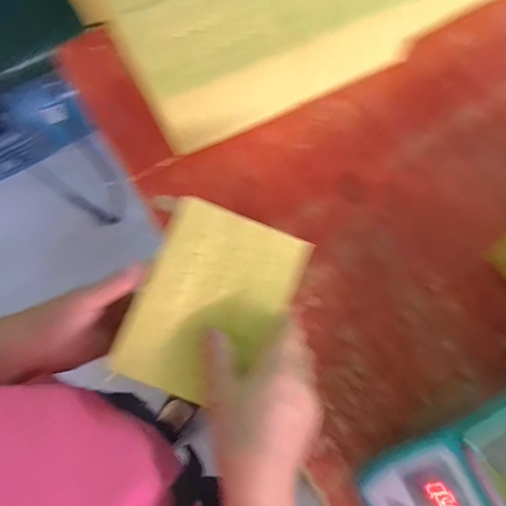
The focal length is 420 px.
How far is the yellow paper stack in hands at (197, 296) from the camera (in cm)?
35.9
